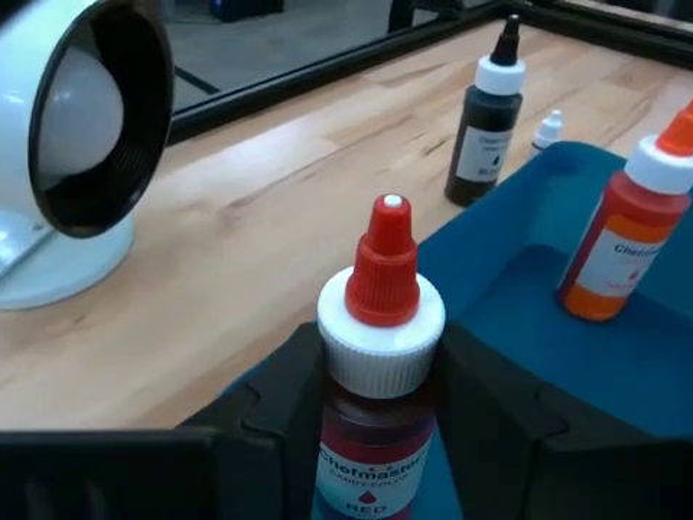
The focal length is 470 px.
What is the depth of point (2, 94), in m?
0.16
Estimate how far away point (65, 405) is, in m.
0.21
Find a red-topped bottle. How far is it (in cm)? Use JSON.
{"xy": [380, 302], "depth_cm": 8.9}
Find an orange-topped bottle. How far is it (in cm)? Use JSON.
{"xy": [646, 200], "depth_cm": 20.2}
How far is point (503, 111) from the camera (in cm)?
27.7
